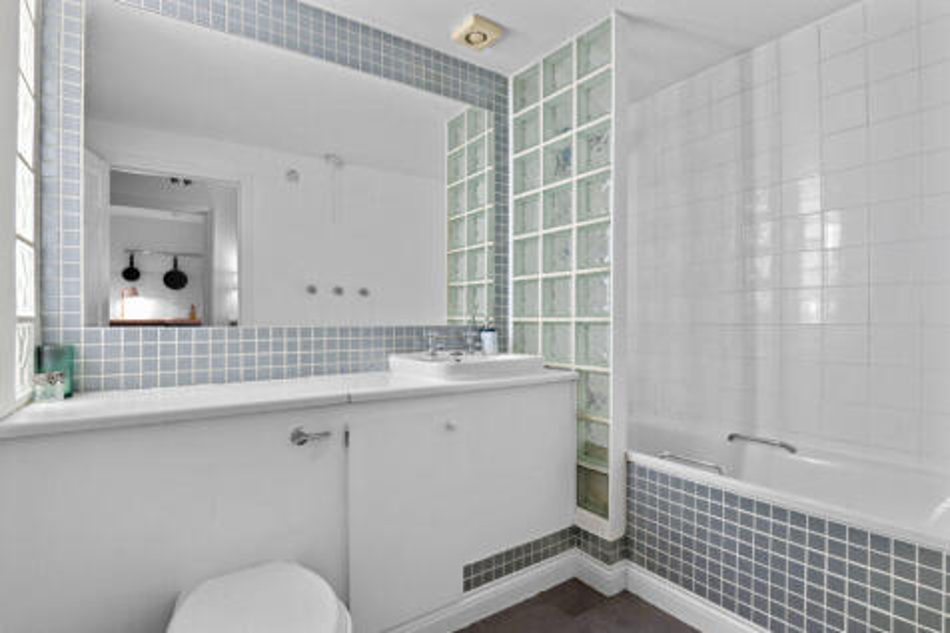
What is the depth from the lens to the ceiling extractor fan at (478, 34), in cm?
189.0
